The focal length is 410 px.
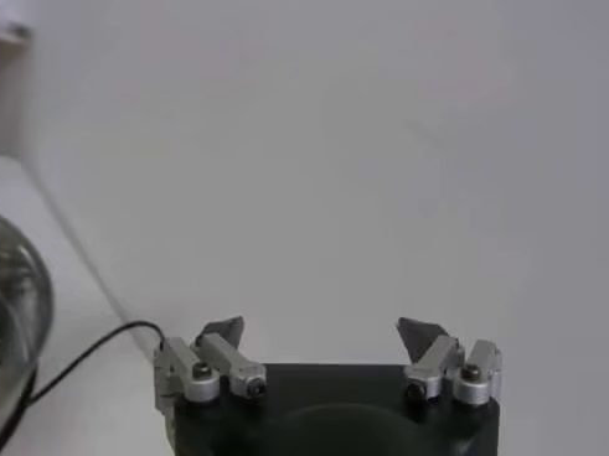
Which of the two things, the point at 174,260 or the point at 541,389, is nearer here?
the point at 541,389

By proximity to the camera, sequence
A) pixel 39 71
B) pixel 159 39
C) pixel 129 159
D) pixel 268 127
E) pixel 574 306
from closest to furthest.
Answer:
pixel 574 306
pixel 268 127
pixel 159 39
pixel 129 159
pixel 39 71

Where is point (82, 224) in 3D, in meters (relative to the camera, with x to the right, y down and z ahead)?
(-0.390, -0.006, 0.718)

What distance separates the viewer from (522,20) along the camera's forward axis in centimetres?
29.6

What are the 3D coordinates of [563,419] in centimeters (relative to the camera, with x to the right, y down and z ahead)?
(17.9, 13.2, 28.1)

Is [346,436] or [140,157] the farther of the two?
[140,157]

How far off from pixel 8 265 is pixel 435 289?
354 mm

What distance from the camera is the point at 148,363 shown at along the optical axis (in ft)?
1.869

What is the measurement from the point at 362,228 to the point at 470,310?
0.116 m

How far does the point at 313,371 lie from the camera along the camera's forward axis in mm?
160

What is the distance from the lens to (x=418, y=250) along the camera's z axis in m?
0.348

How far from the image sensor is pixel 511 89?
0.302m

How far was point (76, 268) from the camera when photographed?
25.01 inches

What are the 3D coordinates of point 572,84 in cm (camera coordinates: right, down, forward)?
(18.2, -9.7, 27.8)

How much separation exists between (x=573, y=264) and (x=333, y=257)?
0.201 m

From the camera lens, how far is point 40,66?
80.4cm

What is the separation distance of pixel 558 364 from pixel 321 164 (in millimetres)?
257

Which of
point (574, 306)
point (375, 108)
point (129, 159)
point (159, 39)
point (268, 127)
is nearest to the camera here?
point (574, 306)

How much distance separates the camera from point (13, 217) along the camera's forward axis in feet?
2.132

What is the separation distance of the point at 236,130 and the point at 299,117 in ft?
0.326

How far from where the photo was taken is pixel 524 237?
0.296 meters

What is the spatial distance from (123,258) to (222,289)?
0.823ft
